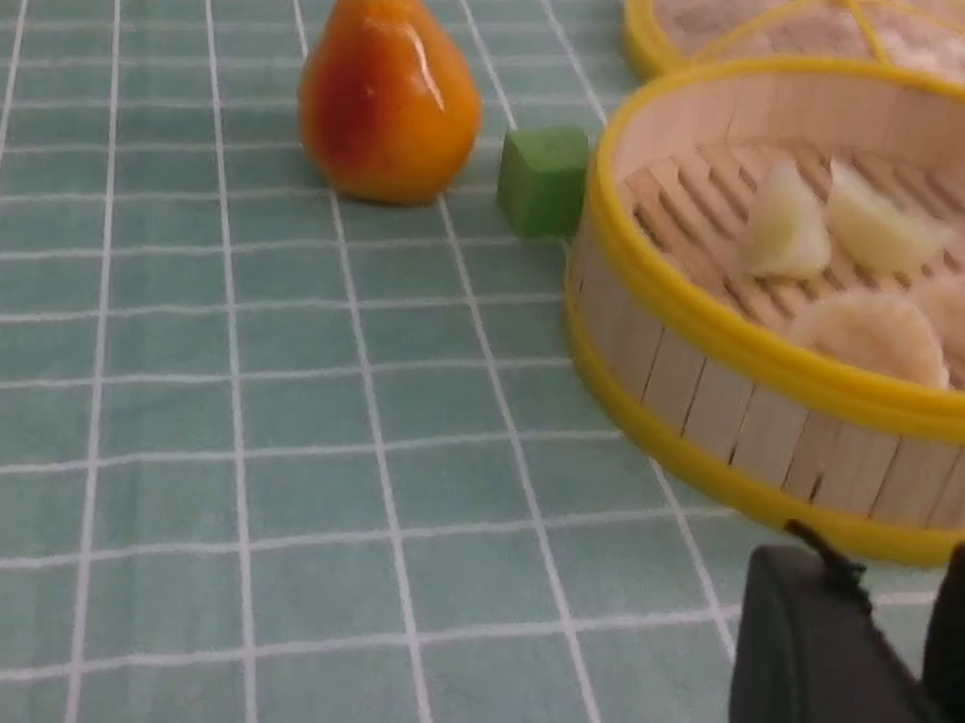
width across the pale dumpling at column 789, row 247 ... 27 millimetres
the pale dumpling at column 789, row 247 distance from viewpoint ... 463 millimetres
